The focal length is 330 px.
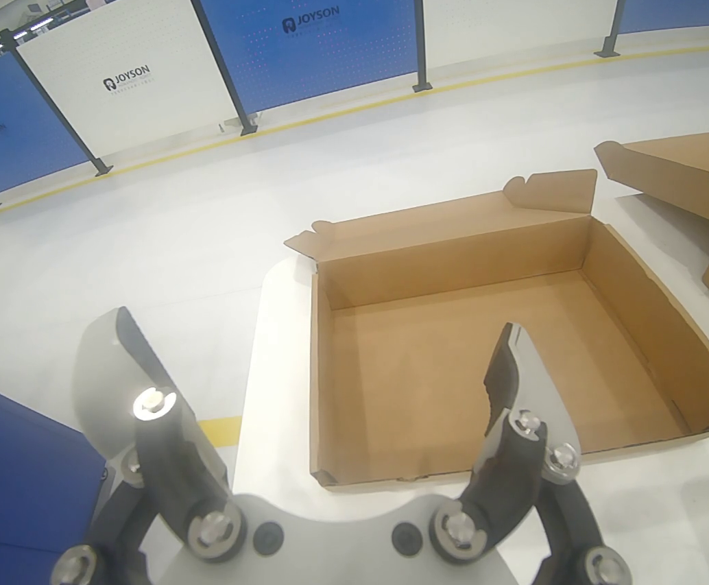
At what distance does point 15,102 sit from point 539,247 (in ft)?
13.549

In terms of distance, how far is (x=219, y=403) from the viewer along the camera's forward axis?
1177 mm

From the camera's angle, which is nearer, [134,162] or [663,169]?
[663,169]

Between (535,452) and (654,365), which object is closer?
(535,452)

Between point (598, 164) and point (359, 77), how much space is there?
6.499 feet

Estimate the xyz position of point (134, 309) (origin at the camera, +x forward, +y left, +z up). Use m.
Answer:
(1.614, 1.126, -0.086)

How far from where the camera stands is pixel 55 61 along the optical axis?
2.400m

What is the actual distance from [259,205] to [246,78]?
4.629ft

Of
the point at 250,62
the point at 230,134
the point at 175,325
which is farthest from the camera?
the point at 230,134

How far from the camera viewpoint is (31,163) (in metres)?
2.990

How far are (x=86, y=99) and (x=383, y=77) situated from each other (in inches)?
100.05

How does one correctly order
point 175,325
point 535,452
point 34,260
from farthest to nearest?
1. point 34,260
2. point 175,325
3. point 535,452

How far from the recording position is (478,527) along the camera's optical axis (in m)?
0.060

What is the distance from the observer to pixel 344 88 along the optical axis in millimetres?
2843

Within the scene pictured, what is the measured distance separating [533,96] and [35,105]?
4044 mm

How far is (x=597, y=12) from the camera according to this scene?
8.035 ft

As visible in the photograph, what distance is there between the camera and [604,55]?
2665mm

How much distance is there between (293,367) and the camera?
1.201ft

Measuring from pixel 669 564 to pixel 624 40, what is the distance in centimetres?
397.8

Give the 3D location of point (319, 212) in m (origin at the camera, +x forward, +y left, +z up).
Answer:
(1.886, 0.200, 0.454)

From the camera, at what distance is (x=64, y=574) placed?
5.7 cm

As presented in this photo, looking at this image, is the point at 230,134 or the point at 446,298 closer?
the point at 446,298

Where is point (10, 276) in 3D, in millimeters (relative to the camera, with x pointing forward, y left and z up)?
(2123, 2447, 121)
